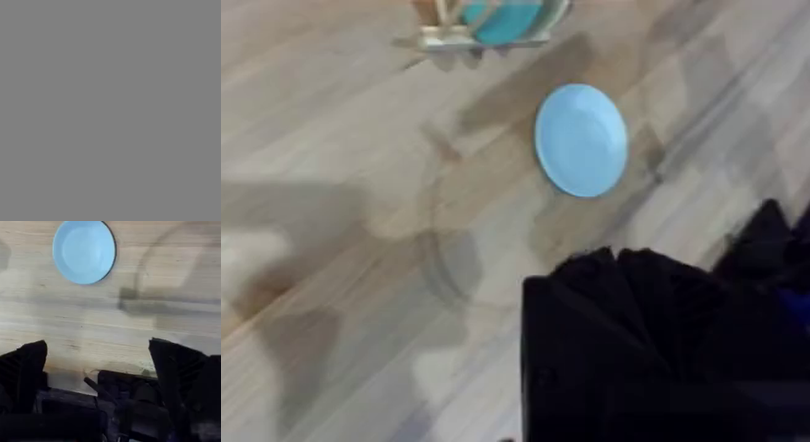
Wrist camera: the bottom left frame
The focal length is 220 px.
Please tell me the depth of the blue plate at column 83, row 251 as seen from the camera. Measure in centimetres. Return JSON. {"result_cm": 38.9}
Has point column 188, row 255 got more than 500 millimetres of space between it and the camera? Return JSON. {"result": false}
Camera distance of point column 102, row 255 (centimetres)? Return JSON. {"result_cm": 38.3}
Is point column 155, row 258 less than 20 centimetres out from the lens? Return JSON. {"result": false}
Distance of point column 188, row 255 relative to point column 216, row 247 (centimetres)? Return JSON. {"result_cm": 4.1}
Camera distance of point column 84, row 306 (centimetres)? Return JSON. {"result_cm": 43.0}
